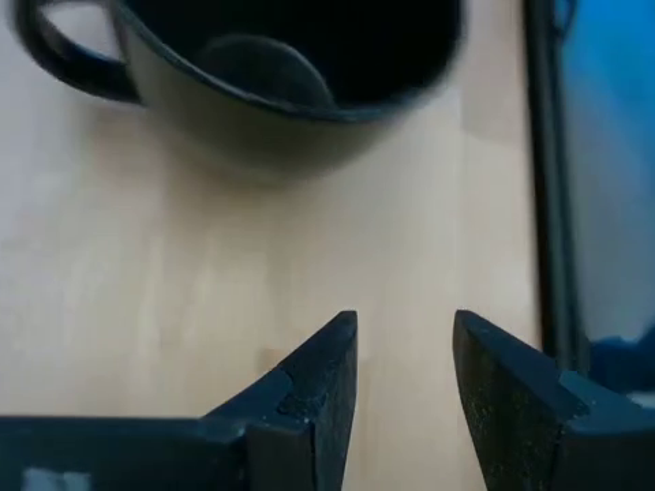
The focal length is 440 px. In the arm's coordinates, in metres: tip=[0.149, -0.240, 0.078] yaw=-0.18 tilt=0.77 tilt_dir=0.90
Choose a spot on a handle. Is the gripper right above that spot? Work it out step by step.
Handle: at (83, 68)
Going straight down, the gripper lands at: (303, 353)
Gap right in the image ≈ -0.091 m
Gap up in the image ≈ 0.092 m
Image right, in the arm's axes = (cos(yaw), sin(yaw)) = (cos(-0.18), sin(-0.18)) = (0.984, -0.179)
Image up, in the arm's axes = (-sin(yaw), cos(yaw)) = (0.179, 0.984)
Move = gap right × image right + gap up × image up = -0.091 × (0.984, -0.179) + 0.092 × (0.179, 0.984) = (-0.073, 0.107) m
New position = tip + move = (0.149, -0.240) + (-0.073, 0.107) = (0.076, -0.133) m
Length of the move = √((-0.073)² + 0.107²) = 0.130 m
Lined up (within 0.02 m)? 0.130 ≥ 0.02, so no
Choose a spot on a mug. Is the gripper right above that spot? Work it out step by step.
Mug: at (279, 77)
Going straight down, the gripper lands at: (303, 353)
Gap right in the image ≈ -0.019 m
Gap up in the image ≈ 0.128 m
Image right, in the arm's axes = (cos(yaw), sin(yaw)) = (cos(-0.18), sin(-0.18)) = (0.984, -0.179)
Image up, in the arm's axes = (-sin(yaw), cos(yaw)) = (0.179, 0.984)
Move = gap right × image right + gap up × image up = -0.019 × (0.984, -0.179) + 0.128 × (0.179, 0.984) = (0.004, 0.129) m
New position = tip + move = (0.149, -0.240) + (0.004, 0.129) = (0.153, -0.111) m
Length of the move = √(0.004² + 0.129²) = 0.129 m
Lined up (within 0.02 m)? 0.129 ≥ 0.02, so no
